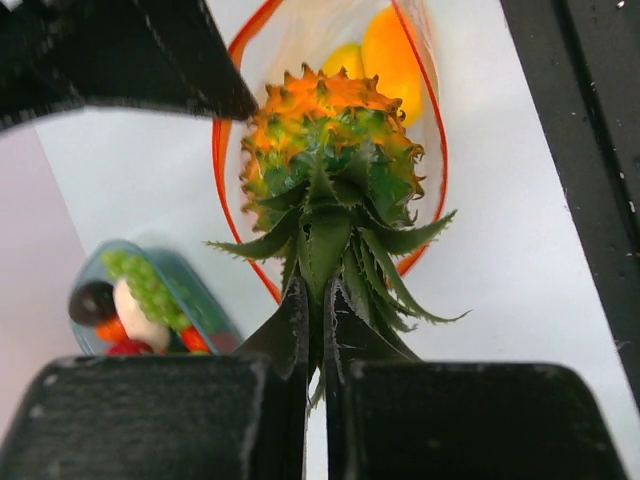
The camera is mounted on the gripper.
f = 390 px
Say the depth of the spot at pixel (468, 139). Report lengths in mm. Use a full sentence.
The depth at the spot at pixel (468, 139) is 363 millimeters.
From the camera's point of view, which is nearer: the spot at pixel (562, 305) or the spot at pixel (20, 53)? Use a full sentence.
Looking at the spot at pixel (562, 305) and the spot at pixel (20, 53), what sits nearer the lens is the spot at pixel (20, 53).
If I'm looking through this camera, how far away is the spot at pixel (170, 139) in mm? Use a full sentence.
The spot at pixel (170, 139) has a depth from the camera of 529 millimeters.
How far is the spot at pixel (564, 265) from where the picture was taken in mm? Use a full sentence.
The distance between the lens and the spot at pixel (564, 265) is 347 millimeters.
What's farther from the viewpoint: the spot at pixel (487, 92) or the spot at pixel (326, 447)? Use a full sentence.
Measured from the camera, the farther of the spot at pixel (487, 92) and the spot at pixel (326, 447) is the spot at pixel (487, 92).
